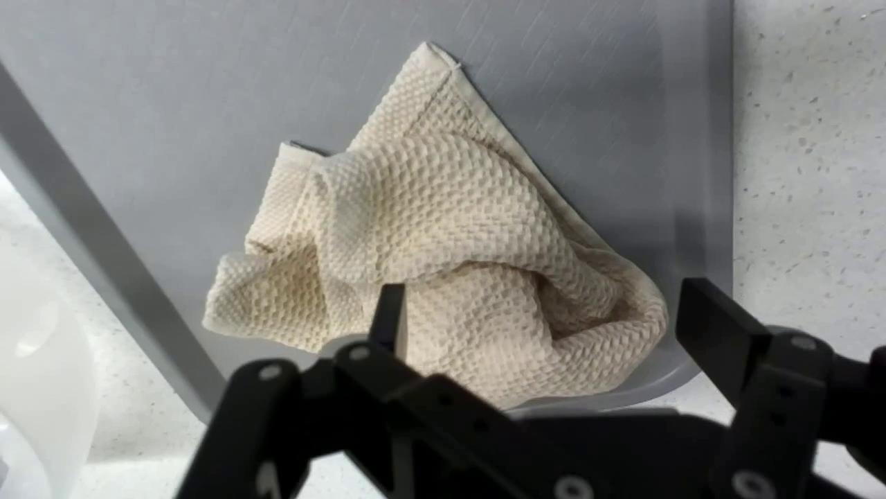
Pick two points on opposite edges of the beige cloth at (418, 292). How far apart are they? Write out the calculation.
Physical size ≈ 15.1 cm
Edge pixels: (286, 145), (518, 403)
Size in pixels = √((518 - 286)² + (403 - 145)²) = 347 px
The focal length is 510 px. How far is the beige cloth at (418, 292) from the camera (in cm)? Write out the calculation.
Depth = focal length × physical size / size in pixels = 510 × 15.1 / 347 = 22.2 cm
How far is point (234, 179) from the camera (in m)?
0.237
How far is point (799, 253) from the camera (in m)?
0.250
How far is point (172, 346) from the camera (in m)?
0.282
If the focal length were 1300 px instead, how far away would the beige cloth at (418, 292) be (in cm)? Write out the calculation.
Depth = focal length × physical size / size in pixels = 1300 × 15.1 / 347 = 56.6 cm
